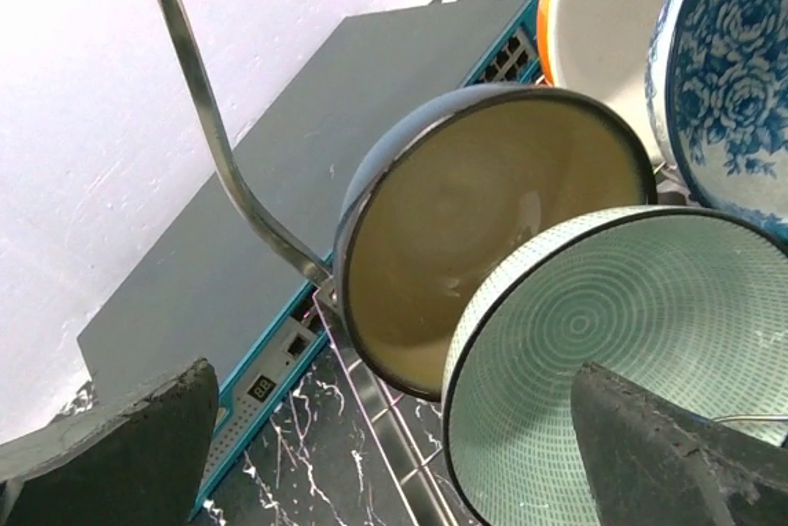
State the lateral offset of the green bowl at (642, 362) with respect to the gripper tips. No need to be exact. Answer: 8 centimeters right, approximately.
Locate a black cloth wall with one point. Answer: I don't see a black cloth wall.
